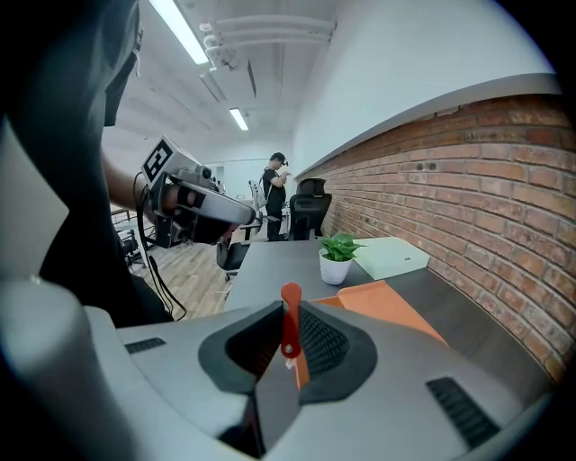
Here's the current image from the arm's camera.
The point at (223, 297) or the point at (359, 311): which one is nearer the camera?

The point at (359, 311).

Along the viewing direction, how far away is the point at (183, 248), in metres?

2.41 m.

Do you think the point at (346, 235) or the point at (218, 154) is closer to the camera?

The point at (346, 235).

The point at (255, 171) or the point at (193, 221): which one is nearer the camera?

The point at (193, 221).

